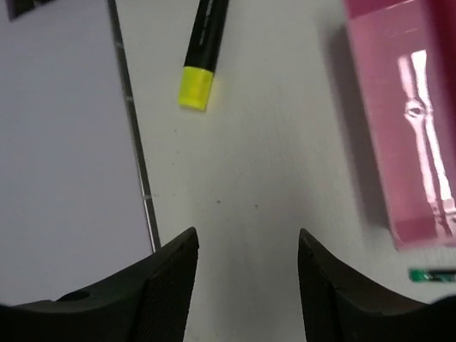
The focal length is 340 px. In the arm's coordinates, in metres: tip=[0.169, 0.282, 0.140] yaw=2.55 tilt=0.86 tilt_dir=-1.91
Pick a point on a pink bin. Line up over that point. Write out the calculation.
Pink bin: at (443, 106)
Going straight down, the gripper lands at: (299, 208)
Error right in the image ≈ 0.104 m
Error up in the image ≈ 0.077 m
Image right, in the arm's axes = (cos(yaw), sin(yaw)) = (cos(2.55), sin(2.55)) = (-0.830, 0.558)
Image up, in the arm's axes = (-sin(yaw), cos(yaw)) = (-0.558, -0.830)
Move = error right × image right + error up × image up = 0.104 × (-0.830, 0.558) + 0.077 × (-0.558, -0.830) = (-0.129, -0.006) m
New position = tip + move = (0.169, 0.282) + (-0.129, -0.006) = (0.040, 0.276) m
Distance to move = √((-0.129)² + (-0.006)²) = 0.129 m
Lined up before moving (within 0.02 m)? 0.129 ≥ 0.02, so no
